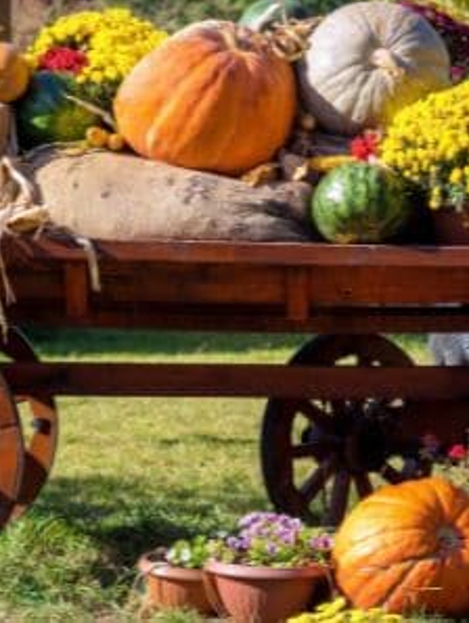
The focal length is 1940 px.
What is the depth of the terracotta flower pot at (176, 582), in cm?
590.2
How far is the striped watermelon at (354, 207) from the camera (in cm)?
618.4
